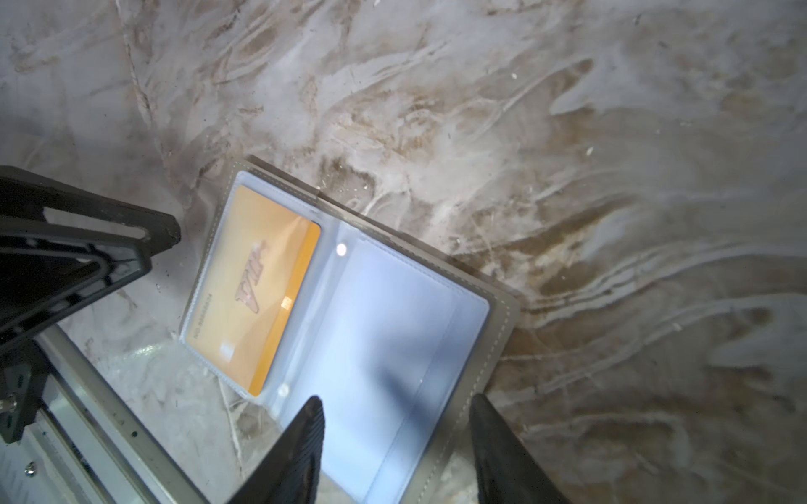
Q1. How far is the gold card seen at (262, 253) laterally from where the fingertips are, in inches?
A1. 2.6 left

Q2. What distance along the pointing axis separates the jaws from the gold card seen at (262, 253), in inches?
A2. 2.5

